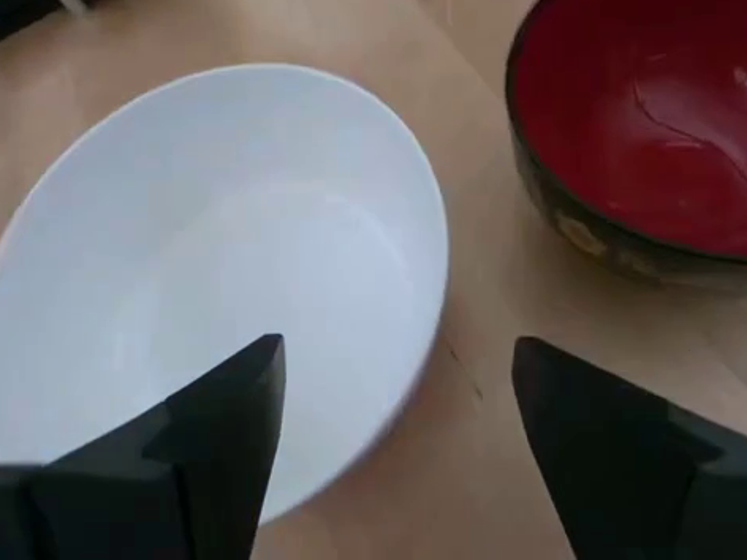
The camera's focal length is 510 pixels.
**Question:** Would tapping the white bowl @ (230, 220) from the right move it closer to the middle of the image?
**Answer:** no

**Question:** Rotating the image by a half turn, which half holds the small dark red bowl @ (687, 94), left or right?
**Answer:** left

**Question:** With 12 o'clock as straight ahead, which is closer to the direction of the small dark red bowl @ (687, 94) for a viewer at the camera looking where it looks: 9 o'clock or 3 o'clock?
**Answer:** 3 o'clock

